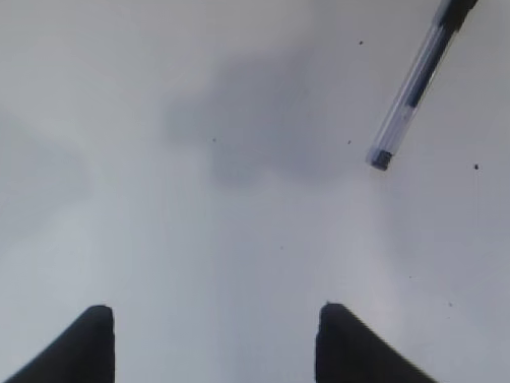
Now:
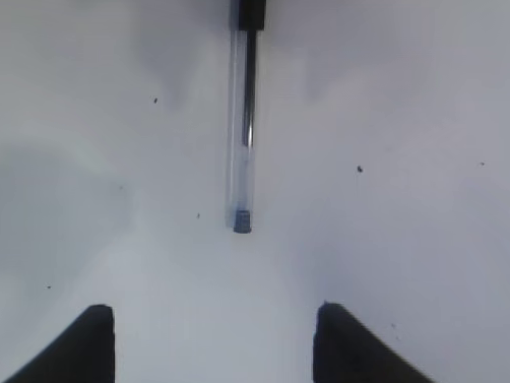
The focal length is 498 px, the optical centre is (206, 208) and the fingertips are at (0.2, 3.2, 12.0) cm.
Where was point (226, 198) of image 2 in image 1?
[377, 139]
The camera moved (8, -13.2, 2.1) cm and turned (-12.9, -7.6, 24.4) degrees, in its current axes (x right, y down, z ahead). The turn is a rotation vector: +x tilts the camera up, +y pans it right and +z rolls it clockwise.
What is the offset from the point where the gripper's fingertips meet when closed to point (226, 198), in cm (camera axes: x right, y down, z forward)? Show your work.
Same point in image 1: (377, 139)
Lens distortion: small
With the camera's turn undone = (377, 139) rotated by (12.9, 7.6, -24.4) degrees = (393, -76)
Shift in y = -76 − 198 = -274 px
Pixels from centre = -76 − 208 = -284 px
Depth = (focal length × move down − pixels from centre × move ahead) / shift = (498 × (-13.2) − (-284) × 2.1) / (-274) = (-6573.6 − (-596.4)) / (-274) = -5977.2 / (-274) = 21.8 cm
Right of the camera = (x − centre x) × depth / focal length = (226 − 206) × 21.8 / 498 = 0.9 cm
Down from the camera = (y − centre y) × depth / focal length = (198 − 208) × 21.8 / 498 = -0.4 cm
Offset = (right, down, depth) − fingertips = (0.9, -0.4, 21.8) − (0.2, 3.2, 12.0) = (0.7, -3.6, 9.8) cm
Would the fingertips close on that exact spot? no
